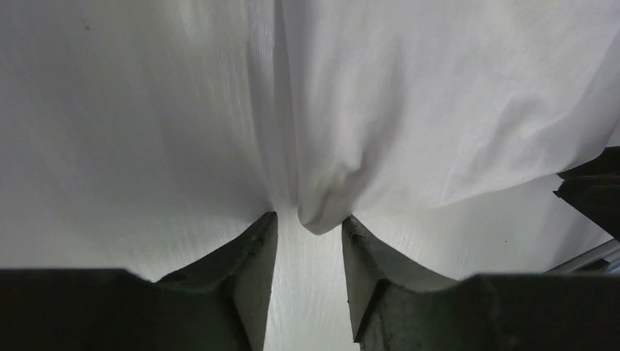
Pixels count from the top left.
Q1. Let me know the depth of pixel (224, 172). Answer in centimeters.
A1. 12.6 cm.

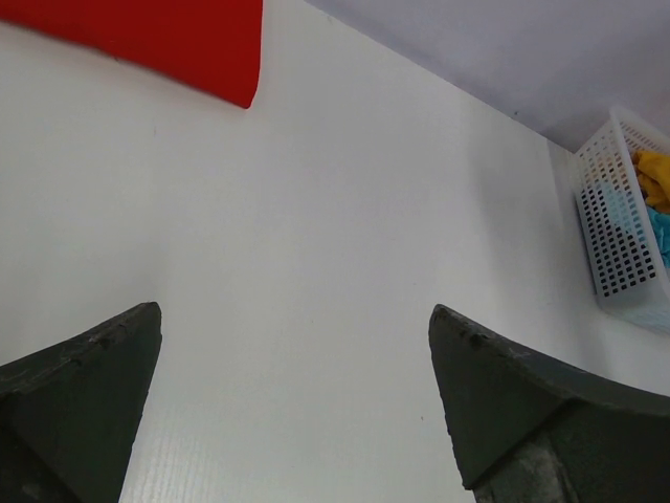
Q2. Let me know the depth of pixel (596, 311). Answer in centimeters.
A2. 67.9 cm.

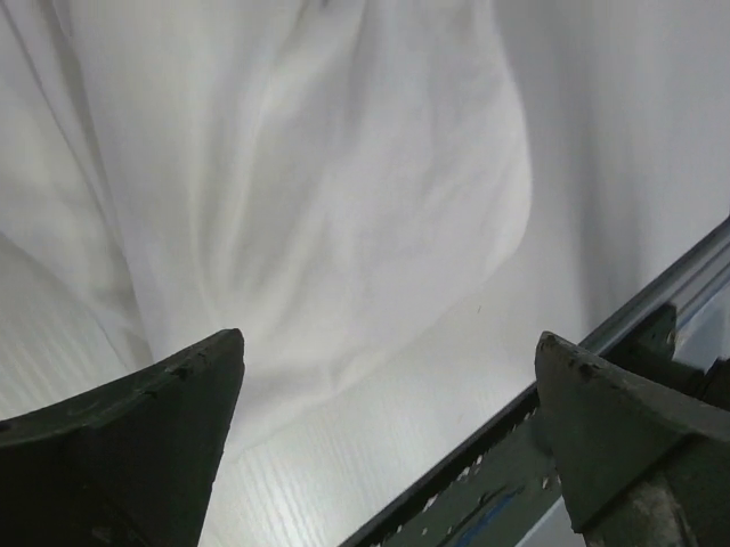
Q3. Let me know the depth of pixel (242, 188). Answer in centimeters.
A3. 21.4 cm.

